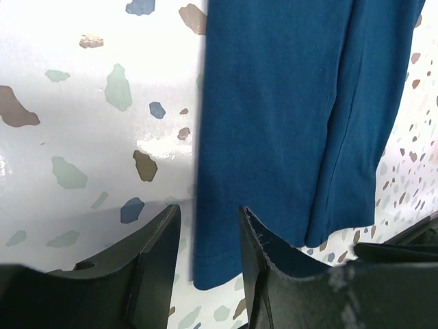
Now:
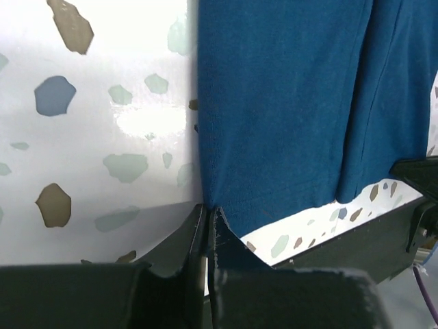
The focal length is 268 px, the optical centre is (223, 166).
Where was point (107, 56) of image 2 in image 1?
[165, 179]
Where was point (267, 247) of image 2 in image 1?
hidden
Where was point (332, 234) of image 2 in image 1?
hidden
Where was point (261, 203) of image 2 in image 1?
hidden
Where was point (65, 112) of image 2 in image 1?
[137, 219]
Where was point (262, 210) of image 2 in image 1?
hidden
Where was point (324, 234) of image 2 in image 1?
hidden
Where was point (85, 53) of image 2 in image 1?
[151, 181]
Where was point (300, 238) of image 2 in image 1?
hidden
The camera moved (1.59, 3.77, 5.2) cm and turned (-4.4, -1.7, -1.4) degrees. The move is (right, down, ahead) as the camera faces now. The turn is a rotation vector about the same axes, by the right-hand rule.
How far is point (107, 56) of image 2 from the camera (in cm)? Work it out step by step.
In image 1: (165, 179)
Lens distortion: small
With the camera's turn undone = (165, 179) rotated by (4.4, 1.7, 1.4) degrees = (173, 157)
Shift in y = 157 - 56 = 101 px
Pixels from centre = 157 - 166 = -9 px
Depth = (focal length * move down - pixels from centre * move ahead) / shift = (268 * 3.77 - (-9) * 5.2) / 101 = (1010.36 - (-46.8)) / 101 = 1057.16 / 101 = 10.5 cm
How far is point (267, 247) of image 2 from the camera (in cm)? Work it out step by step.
In image 1: hidden, so can't triangulate
Depth ~ 20.2 cm
